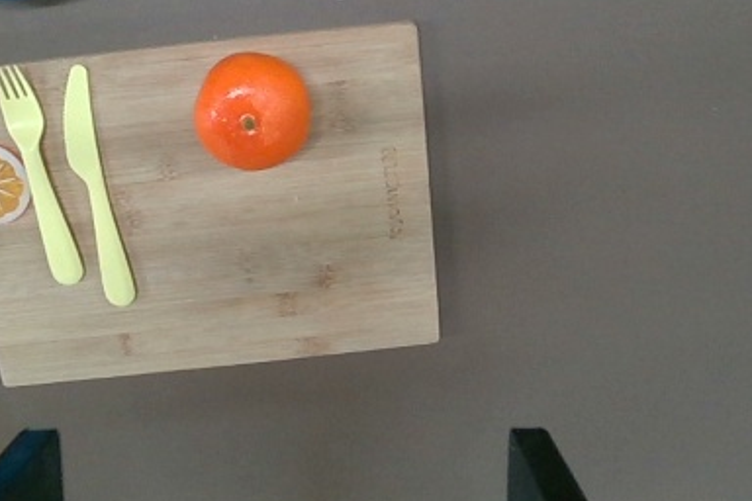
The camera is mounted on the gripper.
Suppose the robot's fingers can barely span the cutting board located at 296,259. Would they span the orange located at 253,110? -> Yes
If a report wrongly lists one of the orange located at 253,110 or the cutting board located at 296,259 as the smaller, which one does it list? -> The cutting board
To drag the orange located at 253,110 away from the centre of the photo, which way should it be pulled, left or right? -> Left
